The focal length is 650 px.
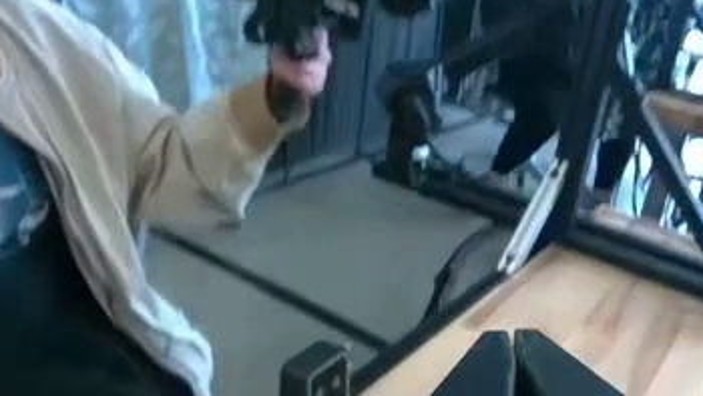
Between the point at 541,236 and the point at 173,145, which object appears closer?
the point at 541,236

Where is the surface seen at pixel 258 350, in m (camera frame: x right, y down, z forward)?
(-0.265, 0.445, 1.938)

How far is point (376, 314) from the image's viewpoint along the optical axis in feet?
7.079

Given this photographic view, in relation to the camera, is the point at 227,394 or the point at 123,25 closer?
the point at 227,394

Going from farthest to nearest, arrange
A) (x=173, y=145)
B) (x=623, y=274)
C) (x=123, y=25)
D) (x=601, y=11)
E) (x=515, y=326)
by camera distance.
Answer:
(x=123, y=25) > (x=173, y=145) > (x=623, y=274) > (x=601, y=11) > (x=515, y=326)

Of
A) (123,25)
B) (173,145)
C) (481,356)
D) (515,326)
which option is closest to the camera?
(481,356)

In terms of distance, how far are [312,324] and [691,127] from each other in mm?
1252

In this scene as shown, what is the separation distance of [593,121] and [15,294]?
2.216 feet

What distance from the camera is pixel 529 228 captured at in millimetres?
739

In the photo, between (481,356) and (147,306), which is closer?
(481,356)

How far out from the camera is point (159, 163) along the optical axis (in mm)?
876

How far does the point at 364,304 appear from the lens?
2.209m

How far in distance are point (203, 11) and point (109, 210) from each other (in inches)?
76.55

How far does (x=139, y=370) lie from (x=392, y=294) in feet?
4.773

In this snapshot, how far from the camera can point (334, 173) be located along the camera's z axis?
334.7 cm

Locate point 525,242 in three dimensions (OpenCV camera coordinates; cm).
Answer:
(20.1, 5.0, 73.5)

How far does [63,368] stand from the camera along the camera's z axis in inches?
30.82

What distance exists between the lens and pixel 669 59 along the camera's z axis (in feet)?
6.006

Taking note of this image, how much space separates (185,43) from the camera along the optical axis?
103.46 inches

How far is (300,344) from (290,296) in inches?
11.27

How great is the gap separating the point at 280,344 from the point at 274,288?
33.1 cm

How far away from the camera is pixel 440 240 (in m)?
2.724

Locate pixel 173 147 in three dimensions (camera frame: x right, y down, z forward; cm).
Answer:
(-21.4, -5.9, 86.1)
